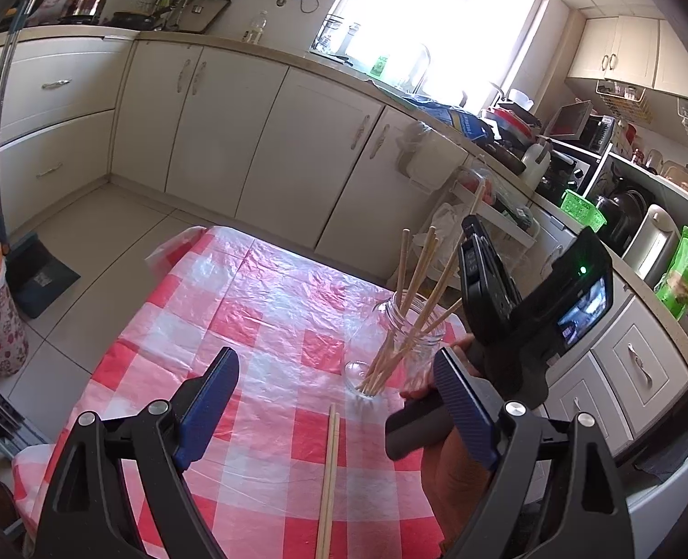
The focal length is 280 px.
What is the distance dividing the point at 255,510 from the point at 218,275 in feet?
0.93

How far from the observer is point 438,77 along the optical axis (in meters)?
1.22

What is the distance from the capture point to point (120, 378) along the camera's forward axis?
18.1 cm

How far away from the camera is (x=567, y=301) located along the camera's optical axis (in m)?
0.10

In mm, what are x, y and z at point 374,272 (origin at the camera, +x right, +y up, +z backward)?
(126, 29, -1140)

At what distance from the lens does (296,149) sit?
0.90 m

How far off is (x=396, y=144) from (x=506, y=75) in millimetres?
1175

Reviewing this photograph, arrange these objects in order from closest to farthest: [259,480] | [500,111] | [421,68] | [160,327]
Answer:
[259,480] < [160,327] < [500,111] < [421,68]

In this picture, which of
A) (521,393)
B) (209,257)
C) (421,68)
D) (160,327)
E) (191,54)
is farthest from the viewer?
(421,68)

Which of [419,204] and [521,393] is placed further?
[419,204]

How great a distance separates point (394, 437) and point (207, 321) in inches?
9.27

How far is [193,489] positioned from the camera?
149 mm

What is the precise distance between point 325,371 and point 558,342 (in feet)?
0.84

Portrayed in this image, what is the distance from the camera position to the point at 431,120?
860 millimetres

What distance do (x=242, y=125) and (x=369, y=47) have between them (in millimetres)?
924

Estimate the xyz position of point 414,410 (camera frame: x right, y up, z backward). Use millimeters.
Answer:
(39, -73, -141)

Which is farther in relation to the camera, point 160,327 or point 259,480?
point 160,327

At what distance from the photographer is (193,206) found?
1.05m

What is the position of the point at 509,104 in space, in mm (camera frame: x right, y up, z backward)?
(868, 893, -1051)

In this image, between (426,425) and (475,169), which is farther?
(475,169)

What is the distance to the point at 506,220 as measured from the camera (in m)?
0.83

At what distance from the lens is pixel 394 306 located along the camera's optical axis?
265 mm

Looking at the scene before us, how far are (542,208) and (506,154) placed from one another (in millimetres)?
283
